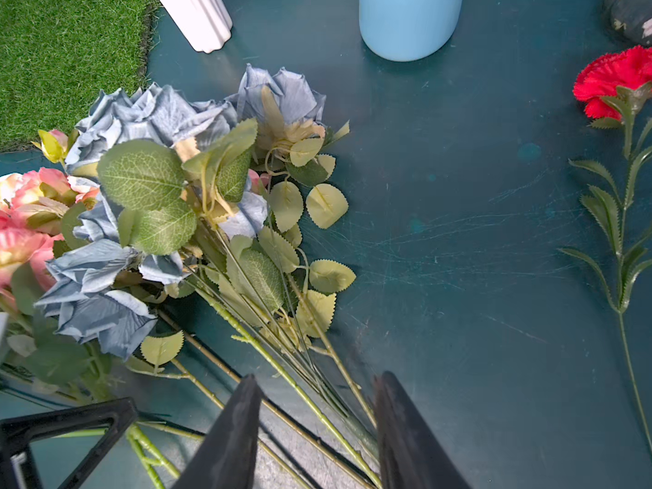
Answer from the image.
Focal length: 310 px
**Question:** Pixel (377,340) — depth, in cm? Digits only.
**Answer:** 26.9

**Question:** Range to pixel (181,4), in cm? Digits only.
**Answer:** 29.8

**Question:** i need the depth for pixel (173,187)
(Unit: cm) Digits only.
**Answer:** 17.9

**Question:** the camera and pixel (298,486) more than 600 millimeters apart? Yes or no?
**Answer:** no

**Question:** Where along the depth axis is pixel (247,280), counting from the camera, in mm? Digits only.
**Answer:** 241

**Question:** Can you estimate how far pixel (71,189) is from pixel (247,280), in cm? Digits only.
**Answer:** 21.5

